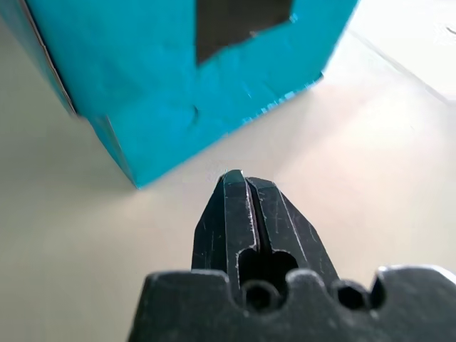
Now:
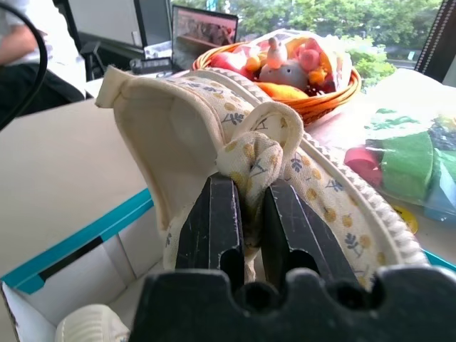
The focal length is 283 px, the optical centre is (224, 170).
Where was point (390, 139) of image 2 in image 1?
out of view
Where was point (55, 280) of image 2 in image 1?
out of view
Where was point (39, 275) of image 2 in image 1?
out of view
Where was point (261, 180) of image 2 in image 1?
moved
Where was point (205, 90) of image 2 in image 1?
out of view
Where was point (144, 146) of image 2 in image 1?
out of view
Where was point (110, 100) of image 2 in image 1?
out of view
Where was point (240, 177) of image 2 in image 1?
moved
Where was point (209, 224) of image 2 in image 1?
on the gripper
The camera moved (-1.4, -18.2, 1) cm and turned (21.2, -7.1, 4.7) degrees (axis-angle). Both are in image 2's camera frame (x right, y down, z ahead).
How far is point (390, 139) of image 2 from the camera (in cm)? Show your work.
In image 1: out of view, so can't triangulate
Depth ≈ 30.5 cm
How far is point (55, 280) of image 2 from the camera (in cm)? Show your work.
In image 1: out of view, so can't triangulate
Depth ≈ 18.1 cm
